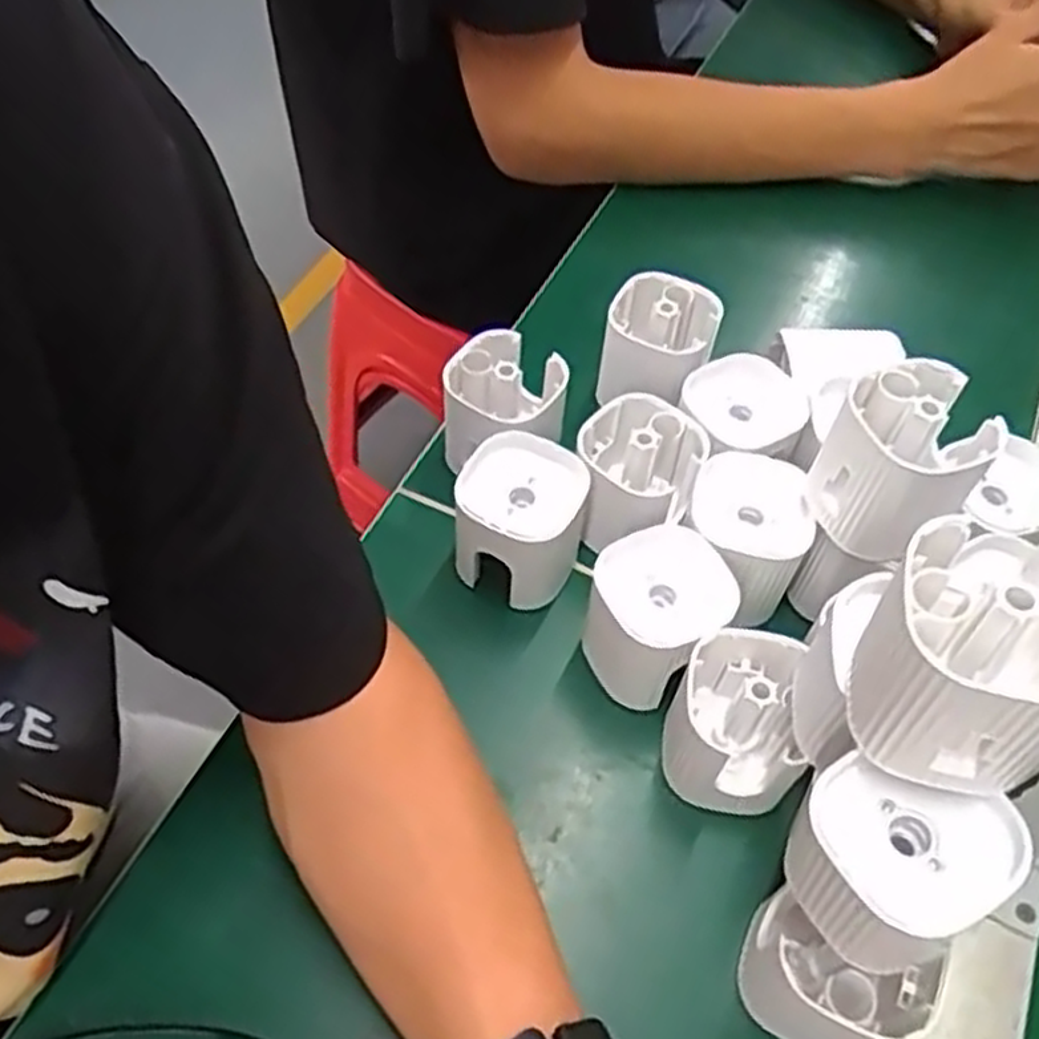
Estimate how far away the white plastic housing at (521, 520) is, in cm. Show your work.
Opposite edges: (521, 431), (521, 611)
True span ≈ 8.5 cm
Apparent span = 611 - 431 = 180 px
Focal length ≈ 930 px
Distance = focal length × true span / apparent span = 930 × 8.5 / 180 = 43.9 cm
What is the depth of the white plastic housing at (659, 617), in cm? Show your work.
Opposite edges: (709, 543), (595, 677)
True span ≈ 7.7 cm
Apparent span = √((709 - 595)² + (677 - 543)²) = 176 px
Distance = focal length × true span / apparent span = 930 × 7.7 / 176 = 40.7 cm
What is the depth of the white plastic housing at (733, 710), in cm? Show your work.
Opposite edges: (733, 627), (733, 815)
True span ≈ 7.7 cm
Apparent span = 815 - 627 = 188 px
Distance = focal length × true span / apparent span = 930 × 7.7 / 188 = 38.1 cm
